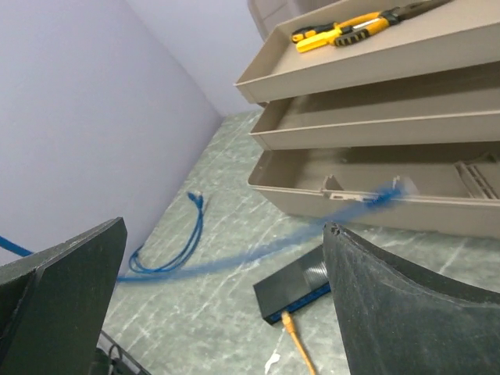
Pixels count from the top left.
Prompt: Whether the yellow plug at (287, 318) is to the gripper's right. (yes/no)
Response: Yes.

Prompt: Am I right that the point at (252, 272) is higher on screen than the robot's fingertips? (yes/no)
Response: No.

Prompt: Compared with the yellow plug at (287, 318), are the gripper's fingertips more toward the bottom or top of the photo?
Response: Top.

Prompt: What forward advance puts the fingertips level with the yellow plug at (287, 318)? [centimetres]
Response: 9.4 centimetres.

